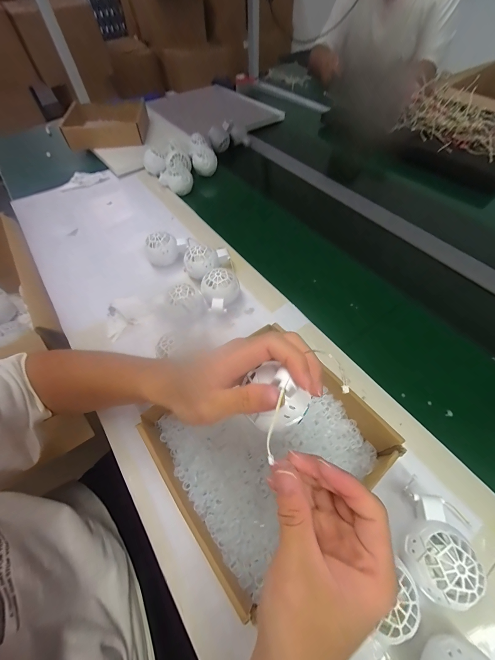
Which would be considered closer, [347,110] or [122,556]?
[122,556]

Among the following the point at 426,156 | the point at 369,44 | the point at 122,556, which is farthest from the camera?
the point at 369,44

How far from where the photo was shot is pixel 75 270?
76.6cm

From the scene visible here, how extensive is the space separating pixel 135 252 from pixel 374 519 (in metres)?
0.771

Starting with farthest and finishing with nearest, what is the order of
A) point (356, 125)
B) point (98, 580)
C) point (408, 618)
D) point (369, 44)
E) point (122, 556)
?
point (369, 44)
point (356, 125)
point (122, 556)
point (98, 580)
point (408, 618)

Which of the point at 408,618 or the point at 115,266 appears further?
the point at 115,266

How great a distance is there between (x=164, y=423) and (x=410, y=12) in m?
1.563

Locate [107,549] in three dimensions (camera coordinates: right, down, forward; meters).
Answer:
(-0.183, 0.288, 0.340)

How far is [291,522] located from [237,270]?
39.7 cm

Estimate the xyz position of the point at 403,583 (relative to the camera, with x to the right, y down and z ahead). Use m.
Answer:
(0.134, 0.218, 0.223)

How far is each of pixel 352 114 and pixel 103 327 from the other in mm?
896

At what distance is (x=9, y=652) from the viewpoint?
0.201 metres

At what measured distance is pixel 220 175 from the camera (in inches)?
27.84

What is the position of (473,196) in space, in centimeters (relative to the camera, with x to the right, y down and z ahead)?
(57.0, -33.7, 65.4)

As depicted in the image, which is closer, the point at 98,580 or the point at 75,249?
the point at 98,580

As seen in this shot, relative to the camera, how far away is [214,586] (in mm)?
269

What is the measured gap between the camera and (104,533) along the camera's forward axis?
34.6cm

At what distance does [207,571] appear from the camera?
27.6 centimetres

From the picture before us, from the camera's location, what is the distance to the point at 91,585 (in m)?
0.304

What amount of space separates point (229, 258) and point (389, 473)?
397mm

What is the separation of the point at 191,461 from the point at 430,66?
4.826 feet

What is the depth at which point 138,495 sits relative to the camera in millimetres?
311

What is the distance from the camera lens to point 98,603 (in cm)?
30.3
